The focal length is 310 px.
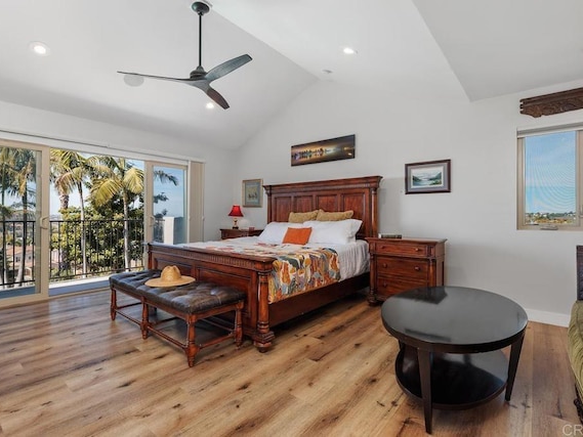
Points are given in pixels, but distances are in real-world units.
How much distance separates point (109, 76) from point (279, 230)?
2828 mm

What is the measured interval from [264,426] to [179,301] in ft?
3.65

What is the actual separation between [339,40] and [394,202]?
2171mm

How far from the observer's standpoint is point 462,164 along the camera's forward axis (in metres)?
3.67

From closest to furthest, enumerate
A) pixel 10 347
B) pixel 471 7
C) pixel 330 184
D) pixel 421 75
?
pixel 471 7 → pixel 10 347 → pixel 421 75 → pixel 330 184

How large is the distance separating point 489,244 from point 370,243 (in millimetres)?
1289

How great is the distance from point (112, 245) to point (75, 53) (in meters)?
3.89

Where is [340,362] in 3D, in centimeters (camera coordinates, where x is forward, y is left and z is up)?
(235, -37, -109)

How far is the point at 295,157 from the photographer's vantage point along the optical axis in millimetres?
5267

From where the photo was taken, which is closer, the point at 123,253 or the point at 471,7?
the point at 471,7

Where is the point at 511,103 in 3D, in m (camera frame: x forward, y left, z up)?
(3.35, -2.36, 1.23)

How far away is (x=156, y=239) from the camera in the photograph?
5205 mm

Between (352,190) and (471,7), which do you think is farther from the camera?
(352,190)

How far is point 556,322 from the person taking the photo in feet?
10.3

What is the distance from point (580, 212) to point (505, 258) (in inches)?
31.3

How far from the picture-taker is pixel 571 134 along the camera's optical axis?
3193mm

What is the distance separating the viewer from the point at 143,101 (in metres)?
4.20

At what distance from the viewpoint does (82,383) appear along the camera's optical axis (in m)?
2.04

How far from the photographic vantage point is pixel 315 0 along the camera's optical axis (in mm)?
2373

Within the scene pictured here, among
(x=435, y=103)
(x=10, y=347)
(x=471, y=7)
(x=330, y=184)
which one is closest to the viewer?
(x=471, y=7)

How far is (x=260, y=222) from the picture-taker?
19.2 ft

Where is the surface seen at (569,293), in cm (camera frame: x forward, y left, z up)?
(310, -275, -74)

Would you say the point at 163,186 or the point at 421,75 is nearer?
the point at 421,75
